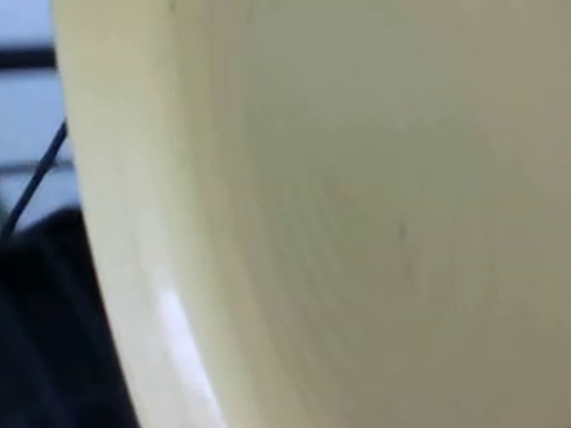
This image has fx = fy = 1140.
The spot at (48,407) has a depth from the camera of 35.9 cm.
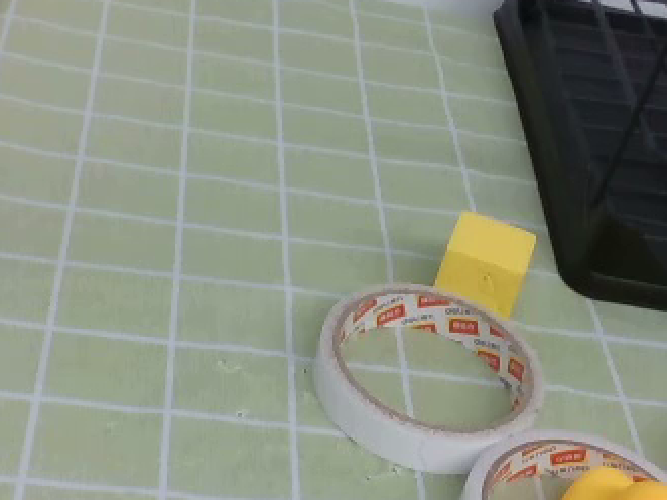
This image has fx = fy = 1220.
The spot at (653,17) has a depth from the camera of 81.5 cm.
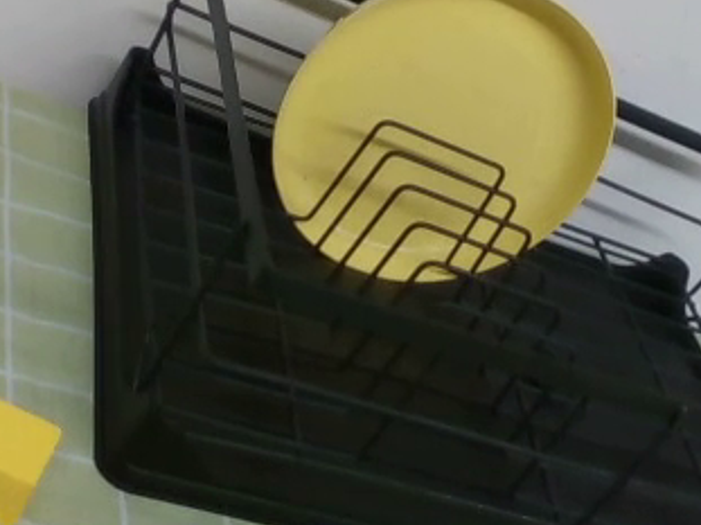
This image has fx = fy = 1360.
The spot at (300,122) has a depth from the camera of 73.9 cm.
